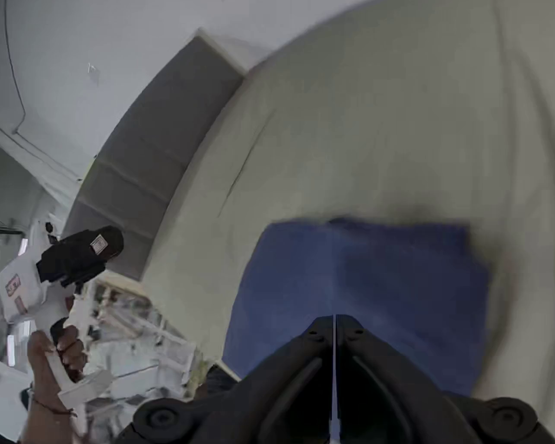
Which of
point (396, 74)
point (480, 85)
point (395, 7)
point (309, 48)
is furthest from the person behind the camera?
point (309, 48)

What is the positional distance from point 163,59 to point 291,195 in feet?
4.989

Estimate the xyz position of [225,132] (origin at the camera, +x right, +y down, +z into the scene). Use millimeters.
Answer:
(-184, -296, 787)

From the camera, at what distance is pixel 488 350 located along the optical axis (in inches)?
4.35

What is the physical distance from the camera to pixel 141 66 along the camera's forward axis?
1.317 m

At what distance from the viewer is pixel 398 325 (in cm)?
16.2

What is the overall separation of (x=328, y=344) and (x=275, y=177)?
0.344m

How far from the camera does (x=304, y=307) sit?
243 millimetres

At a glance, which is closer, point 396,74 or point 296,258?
point 296,258

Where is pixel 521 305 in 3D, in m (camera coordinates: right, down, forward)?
(0.164, 0.061, 0.103)

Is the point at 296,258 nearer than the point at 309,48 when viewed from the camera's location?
Yes

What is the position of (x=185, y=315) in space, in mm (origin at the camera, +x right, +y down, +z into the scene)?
(-191, 185, 457)

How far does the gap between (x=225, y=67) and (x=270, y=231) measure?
1.127 m

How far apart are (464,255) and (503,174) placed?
0.085 meters

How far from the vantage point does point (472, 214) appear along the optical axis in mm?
158

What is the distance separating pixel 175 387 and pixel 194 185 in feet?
4.506

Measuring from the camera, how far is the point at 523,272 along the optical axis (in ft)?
0.361

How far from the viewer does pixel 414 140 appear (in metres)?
0.232

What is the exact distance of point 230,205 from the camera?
486mm

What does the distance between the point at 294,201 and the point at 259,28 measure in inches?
41.71

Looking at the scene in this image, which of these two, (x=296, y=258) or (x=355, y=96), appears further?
(x=355, y=96)

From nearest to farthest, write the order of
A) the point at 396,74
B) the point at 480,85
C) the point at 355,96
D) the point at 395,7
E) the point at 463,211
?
the point at 463,211
the point at 480,85
the point at 396,74
the point at 355,96
the point at 395,7

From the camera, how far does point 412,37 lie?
12.66 inches
